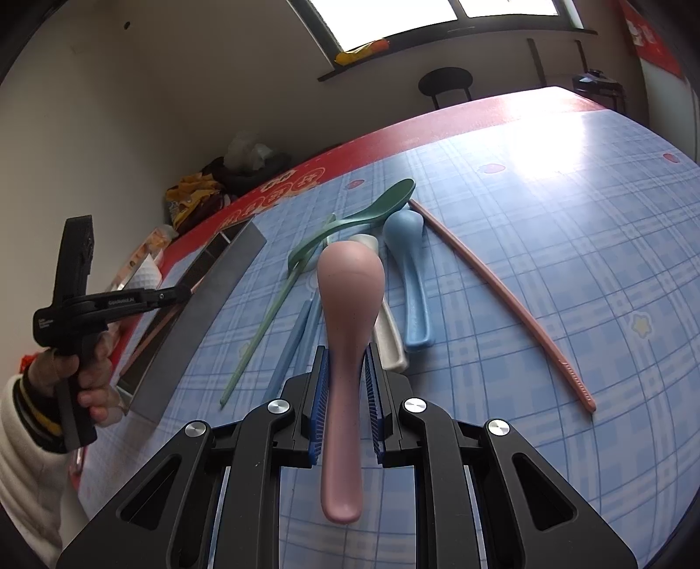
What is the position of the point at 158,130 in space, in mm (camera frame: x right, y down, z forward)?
(-942, -808, 940)

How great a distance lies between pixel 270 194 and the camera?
0.516 meters

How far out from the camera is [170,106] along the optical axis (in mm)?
991

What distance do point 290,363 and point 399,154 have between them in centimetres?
32.0

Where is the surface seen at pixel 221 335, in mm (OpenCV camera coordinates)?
(-126, 45, 253)

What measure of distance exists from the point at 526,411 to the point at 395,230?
0.155 m

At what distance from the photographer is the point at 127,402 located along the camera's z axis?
0.206 metres

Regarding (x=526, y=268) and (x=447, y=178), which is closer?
(x=526, y=268)

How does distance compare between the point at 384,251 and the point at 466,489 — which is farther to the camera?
the point at 384,251

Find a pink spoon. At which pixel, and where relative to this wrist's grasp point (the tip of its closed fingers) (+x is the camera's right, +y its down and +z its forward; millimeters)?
(348, 307), offset (0, -29, -6)

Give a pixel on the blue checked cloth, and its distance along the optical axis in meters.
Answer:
[569, 263], 0.125 meters

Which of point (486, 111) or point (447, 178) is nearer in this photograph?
point (447, 178)

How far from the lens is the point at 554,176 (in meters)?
0.176

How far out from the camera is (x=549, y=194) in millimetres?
167

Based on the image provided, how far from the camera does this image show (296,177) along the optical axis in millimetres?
511

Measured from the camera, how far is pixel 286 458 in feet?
0.207

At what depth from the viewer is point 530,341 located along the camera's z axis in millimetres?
114

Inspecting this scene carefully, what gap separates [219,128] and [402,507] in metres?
1.550

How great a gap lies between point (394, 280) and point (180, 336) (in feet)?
0.715
